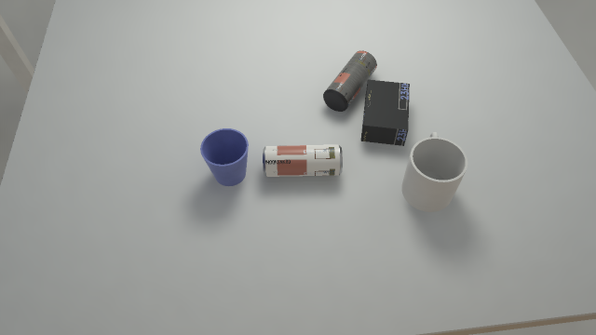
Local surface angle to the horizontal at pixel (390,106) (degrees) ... 0
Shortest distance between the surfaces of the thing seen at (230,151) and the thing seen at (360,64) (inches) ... 7.7
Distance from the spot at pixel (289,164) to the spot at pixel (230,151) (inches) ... 4.5
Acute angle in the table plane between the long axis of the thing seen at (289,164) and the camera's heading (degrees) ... 90
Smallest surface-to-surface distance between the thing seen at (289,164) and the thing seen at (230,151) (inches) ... 1.0
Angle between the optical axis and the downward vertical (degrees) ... 36
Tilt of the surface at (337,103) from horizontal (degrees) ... 90
